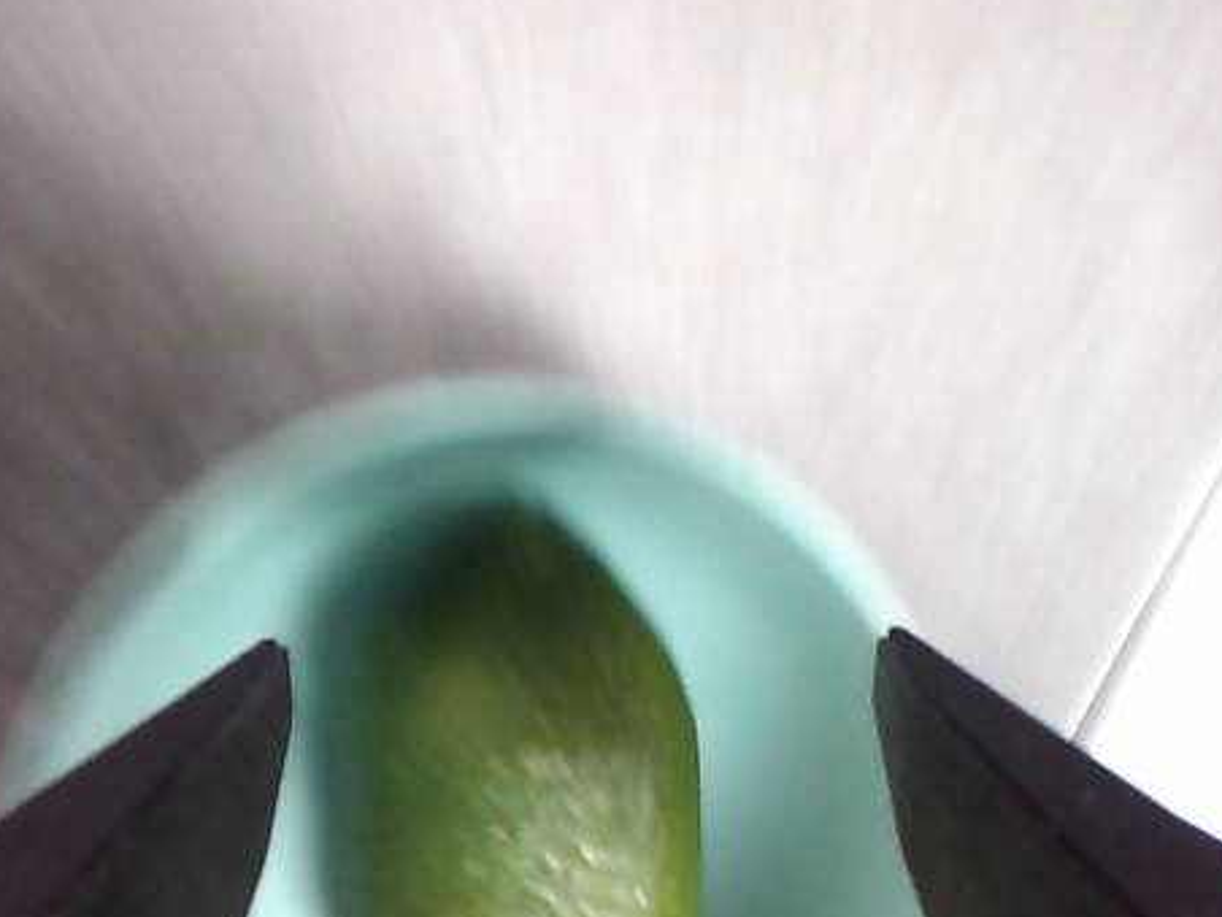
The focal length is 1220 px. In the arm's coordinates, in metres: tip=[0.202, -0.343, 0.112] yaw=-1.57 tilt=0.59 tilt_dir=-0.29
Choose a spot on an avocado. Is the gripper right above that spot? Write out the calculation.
Avocado: pixel (528, 810)
Where the gripper would land: (537, 660)
Offset right in the picture ≈ -0.001 m
Offset up in the picture ≈ -0.019 m
Picture right, in the arm's axes = (cos(yaw), sin(yaw)) = (cos(-1.57), sin(-1.57)) = (0.001, -1.000)
Picture up, in the arm's axes = (-sin(yaw), cos(yaw)) = (1.000, 0.001)
Move = offset right × picture right + offset up × picture up = -0.001 × (0.001, -1.000) + (-0.019) × (1.000, 0.001) = (-0.019, 0.001) m
Goal = tip + move = (0.202, -0.343) + (-0.019, 0.001) = (0.183, -0.342) m
Distance to move = √((-0.019)² + 0.001²) = 0.019 m
Lined up (within 0.02 m)? 0.019 < 0.02, so yes
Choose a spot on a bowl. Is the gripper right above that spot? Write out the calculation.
Bowl: pixel (785, 620)
Where the gripper would land: (537, 660)
Offset right in the picture ≈ 0.038 m
Offset up in the picture ≈ 0.005 m
Picture right, in the arm's axes = (cos(yaw), sin(yaw)) = (cos(-1.57), sin(-1.57)) = (0.001, -1.000)
Picture up, in the arm's axes = (-sin(yaw), cos(yaw)) = (1.000, 0.001)
Move = offset right × picture right + offset up × picture up = 0.038 × (0.001, -1.000) + 0.005 × (1.000, 0.001) = (0.005, -0.038) m
Goal = tip + move = (0.202, -0.343) + (0.005, -0.038) = (0.207, -0.381) m
Distance to move = √(0.005² + (-0.038)²) = 0.038 m
Lined up (within 0.02 m)? 0.038 ≥ 0.02, so no
